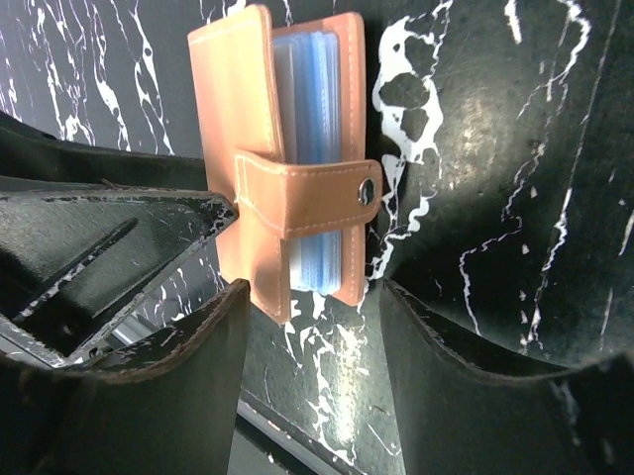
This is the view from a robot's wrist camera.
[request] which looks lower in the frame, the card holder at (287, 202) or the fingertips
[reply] the fingertips
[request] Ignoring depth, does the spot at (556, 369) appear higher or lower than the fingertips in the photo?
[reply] lower
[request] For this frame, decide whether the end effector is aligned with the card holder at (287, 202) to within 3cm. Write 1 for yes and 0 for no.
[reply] 0
